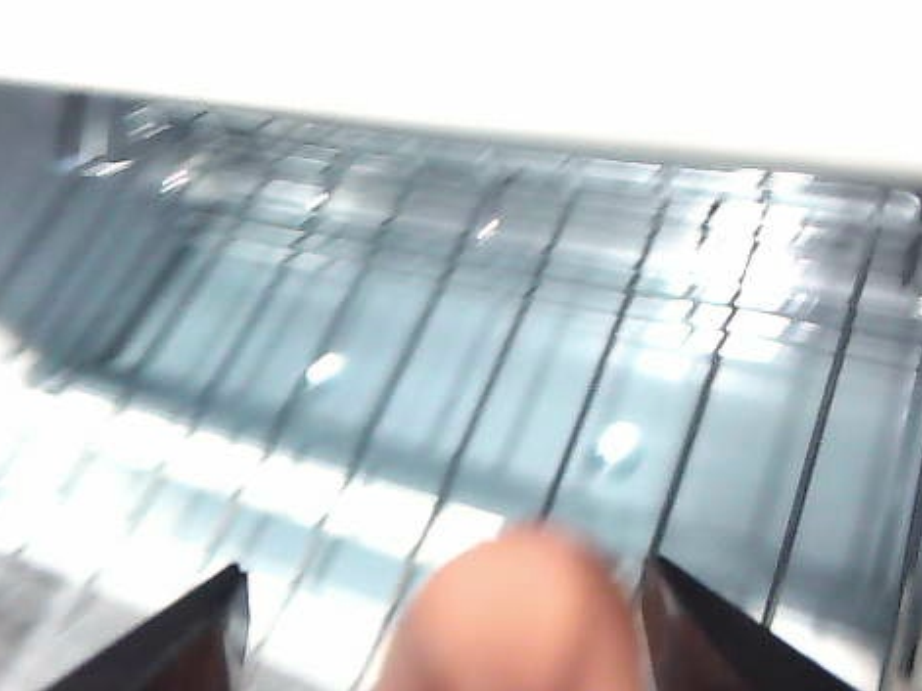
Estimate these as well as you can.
i need the depth for the egg at column 507, row 684
[A] 13cm
[B] 19cm
A
